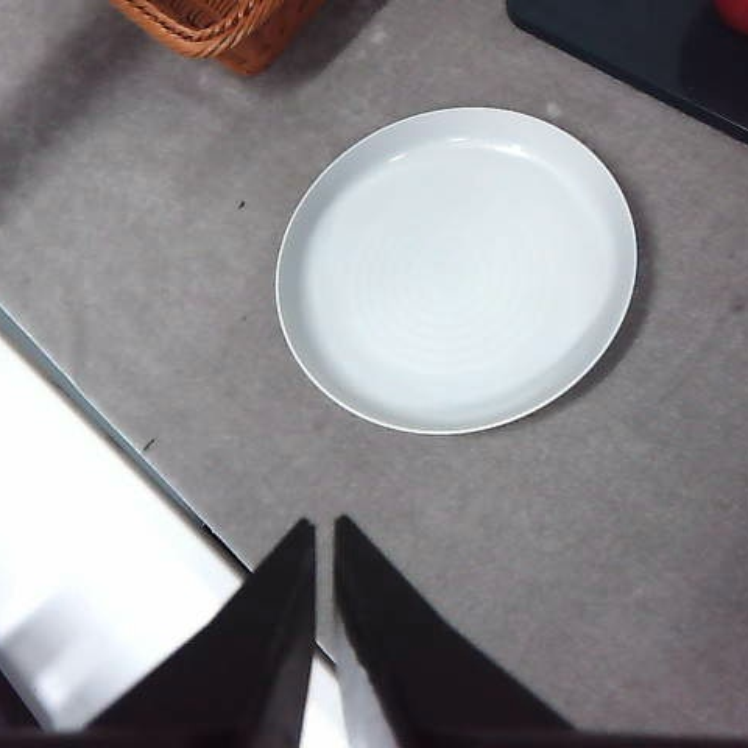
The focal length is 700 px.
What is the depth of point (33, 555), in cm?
40.4
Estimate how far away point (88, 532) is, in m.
0.399
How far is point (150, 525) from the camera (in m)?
0.389
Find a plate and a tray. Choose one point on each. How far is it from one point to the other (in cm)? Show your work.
Plate: at (340, 204), depth: about 40.9 cm
Tray: at (620, 47), depth: about 38.6 cm
Difference in the image plane: about 17.2 cm
Depth difference = 40.9 - 38.6 = 2.3 cm
Total distance = sqrt(difference in the image plane^2 + depth difference^2) = sqrt(17.2^2 + 2.3^2) = 17.4 cm
